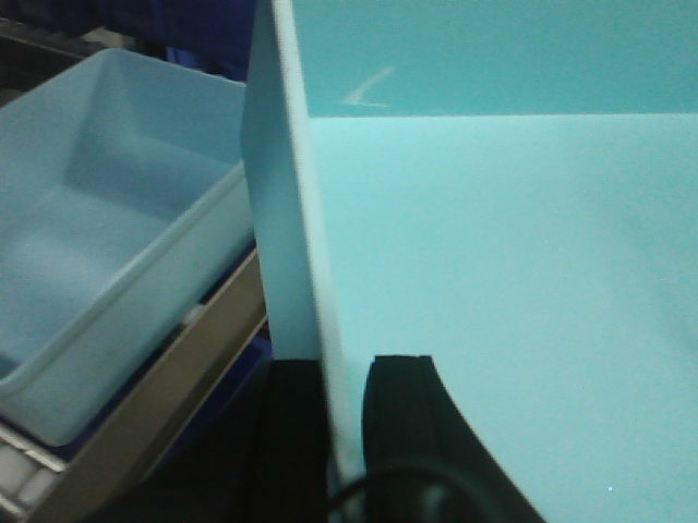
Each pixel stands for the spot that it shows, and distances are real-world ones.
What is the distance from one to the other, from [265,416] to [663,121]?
0.898ft

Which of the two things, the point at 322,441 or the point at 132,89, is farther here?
the point at 132,89

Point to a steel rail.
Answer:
[176, 372]

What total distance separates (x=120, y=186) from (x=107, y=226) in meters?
0.054

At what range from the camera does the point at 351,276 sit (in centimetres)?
21.1

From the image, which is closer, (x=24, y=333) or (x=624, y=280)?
(x=624, y=280)

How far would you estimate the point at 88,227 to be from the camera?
49.6cm

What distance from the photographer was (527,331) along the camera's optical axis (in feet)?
0.690

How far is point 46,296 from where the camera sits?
0.439 meters

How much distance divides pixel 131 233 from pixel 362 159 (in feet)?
1.075

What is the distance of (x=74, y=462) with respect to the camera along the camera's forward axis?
32.0cm

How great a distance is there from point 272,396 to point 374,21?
16.9 cm

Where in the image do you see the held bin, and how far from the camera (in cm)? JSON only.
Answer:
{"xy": [491, 274], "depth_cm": 22.0}

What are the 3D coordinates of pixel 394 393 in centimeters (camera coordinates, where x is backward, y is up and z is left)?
(-9.0, -2.6, -1.0)

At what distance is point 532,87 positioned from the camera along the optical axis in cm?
25.1

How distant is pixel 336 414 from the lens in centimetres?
9.1

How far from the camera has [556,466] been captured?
0.184 meters

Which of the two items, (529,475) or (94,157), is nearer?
(529,475)

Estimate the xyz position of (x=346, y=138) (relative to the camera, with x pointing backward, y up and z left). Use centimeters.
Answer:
(-24.4, 4.5, -0.5)
